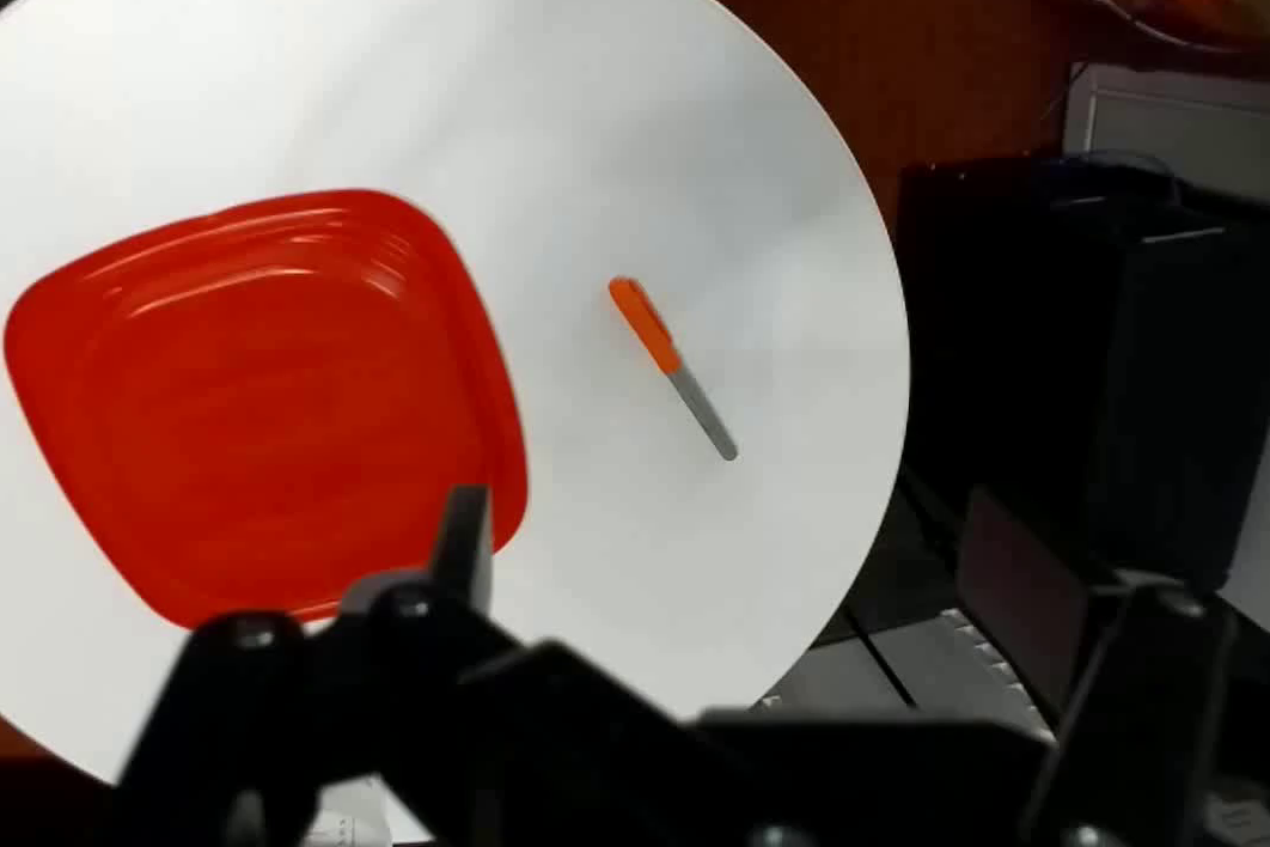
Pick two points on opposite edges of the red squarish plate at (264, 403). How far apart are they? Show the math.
Physical size ~ 25.3 cm
Edges: (64, 491), (489, 323)
Size in the image = sqrt((489 - 64)**2 + (491 - 323)**2) = 457 px
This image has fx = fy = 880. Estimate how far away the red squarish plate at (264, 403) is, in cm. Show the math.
Distance = focal length * physical size / size in the image = 880 * 25.3 / 457 = 48.7 cm
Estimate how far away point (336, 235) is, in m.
0.451
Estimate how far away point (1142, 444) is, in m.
0.938
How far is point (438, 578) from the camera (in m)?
0.124
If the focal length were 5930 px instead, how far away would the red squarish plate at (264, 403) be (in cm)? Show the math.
Distance = focal length * physical size / size in the image = 5930 * 25.3 / 457 = 328.3 cm
